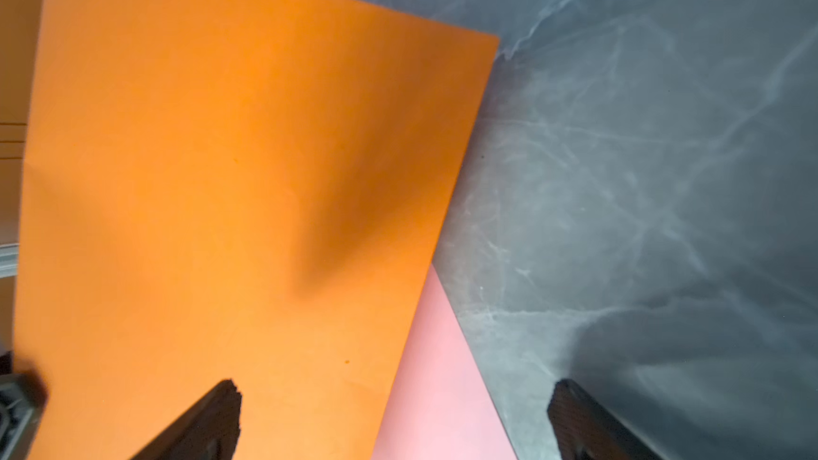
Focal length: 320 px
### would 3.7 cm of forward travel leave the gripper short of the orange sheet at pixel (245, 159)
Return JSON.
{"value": true}

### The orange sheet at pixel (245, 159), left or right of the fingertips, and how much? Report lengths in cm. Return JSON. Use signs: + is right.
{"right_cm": -5.8}

